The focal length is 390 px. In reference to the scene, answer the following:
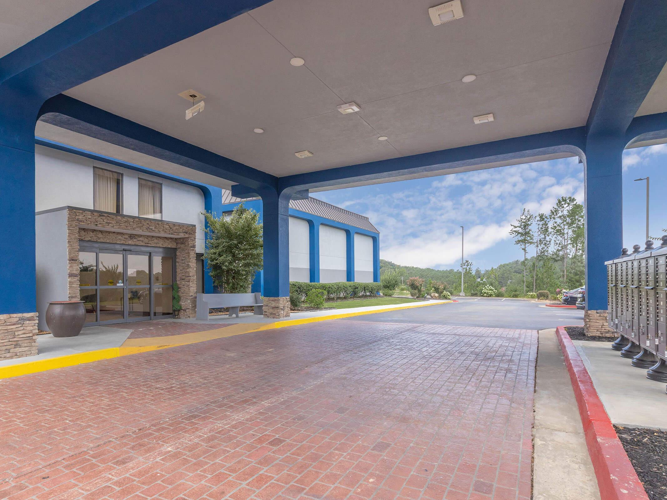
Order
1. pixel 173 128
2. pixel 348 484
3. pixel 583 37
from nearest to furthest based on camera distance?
1. pixel 348 484
2. pixel 583 37
3. pixel 173 128

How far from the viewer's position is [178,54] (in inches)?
252

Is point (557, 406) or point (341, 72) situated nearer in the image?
point (557, 406)

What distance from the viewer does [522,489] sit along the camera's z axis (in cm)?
286

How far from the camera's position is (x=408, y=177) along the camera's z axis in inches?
557

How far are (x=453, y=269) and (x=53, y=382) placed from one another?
70.7 m

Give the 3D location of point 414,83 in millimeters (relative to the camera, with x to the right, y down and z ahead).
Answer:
(1583, -3283, 7725)

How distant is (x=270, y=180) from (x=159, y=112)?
19.6 ft

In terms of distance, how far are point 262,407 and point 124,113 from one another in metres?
7.64

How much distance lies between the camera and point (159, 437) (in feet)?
12.2

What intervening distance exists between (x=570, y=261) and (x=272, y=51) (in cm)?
4084

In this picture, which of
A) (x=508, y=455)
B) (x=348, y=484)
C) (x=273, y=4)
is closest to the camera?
(x=348, y=484)

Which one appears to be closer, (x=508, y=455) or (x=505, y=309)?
(x=508, y=455)

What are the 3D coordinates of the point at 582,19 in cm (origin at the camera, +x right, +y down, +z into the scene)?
(363, -337, 579)

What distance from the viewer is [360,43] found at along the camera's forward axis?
632 cm

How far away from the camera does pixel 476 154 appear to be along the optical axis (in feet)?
37.4

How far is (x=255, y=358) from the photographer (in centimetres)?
740

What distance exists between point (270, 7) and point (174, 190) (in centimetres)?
1180

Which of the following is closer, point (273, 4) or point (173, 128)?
point (273, 4)

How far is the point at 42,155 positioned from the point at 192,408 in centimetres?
1081

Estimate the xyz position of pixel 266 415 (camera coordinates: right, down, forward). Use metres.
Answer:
(-0.76, 1.86, 4.32)

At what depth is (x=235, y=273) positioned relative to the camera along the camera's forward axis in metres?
16.1

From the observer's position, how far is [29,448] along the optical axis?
11.4 feet
